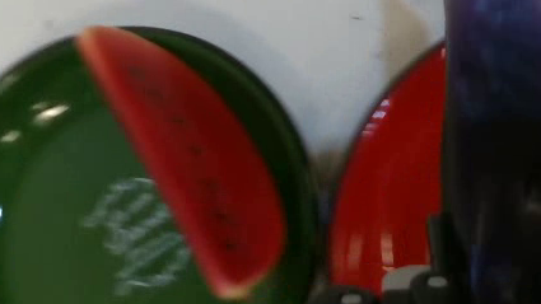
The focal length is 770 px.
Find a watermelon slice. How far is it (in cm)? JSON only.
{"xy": [191, 153], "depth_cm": 36.9}
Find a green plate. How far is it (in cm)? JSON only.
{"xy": [51, 262], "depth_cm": 43.2}
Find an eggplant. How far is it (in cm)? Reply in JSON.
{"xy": [507, 73], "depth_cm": 16.1}
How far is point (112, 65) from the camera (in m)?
0.366
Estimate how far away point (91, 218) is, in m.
0.432
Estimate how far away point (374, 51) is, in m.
0.431
